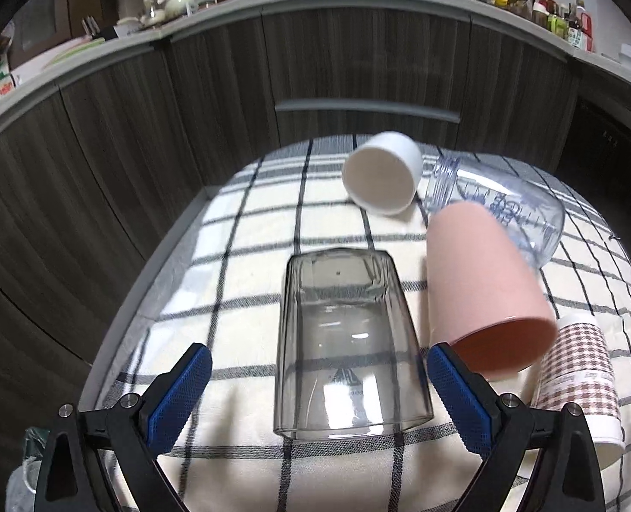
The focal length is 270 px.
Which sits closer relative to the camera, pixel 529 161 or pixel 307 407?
pixel 307 407

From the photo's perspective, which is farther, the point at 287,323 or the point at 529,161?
the point at 529,161

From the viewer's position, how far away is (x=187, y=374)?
0.081m

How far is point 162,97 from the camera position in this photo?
70.7 cm

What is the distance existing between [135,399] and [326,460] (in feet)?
0.341

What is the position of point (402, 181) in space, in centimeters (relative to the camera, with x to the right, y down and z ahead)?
(7.4, -6.4, 21.2)

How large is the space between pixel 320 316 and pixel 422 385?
0.266 feet

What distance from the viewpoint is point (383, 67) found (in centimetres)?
61.9

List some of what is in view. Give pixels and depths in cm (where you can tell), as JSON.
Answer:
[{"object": "white cup", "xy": [383, 178], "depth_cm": 22.1}, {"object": "houndstooth paper cup", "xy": [581, 379]}, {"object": "checked cloth", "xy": [245, 237], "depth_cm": 23.8}, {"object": "clear bottle", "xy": [504, 202]}, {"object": "pink cup", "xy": [482, 288], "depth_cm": 10.6}, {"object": "smoky clear square cup", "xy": [348, 349]}]

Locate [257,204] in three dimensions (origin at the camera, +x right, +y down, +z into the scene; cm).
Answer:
(-6.1, -5.5, 27.2)

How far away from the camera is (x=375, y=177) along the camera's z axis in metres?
0.224

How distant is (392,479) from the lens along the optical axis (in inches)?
3.92

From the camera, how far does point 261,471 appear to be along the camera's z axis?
0.107 meters

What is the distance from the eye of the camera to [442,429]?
11.6 cm

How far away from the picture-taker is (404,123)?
0.740 meters

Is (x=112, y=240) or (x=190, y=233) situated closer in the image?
(x=112, y=240)

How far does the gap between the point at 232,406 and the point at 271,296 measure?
8.4 cm

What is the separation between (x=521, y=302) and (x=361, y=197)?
0.180 m
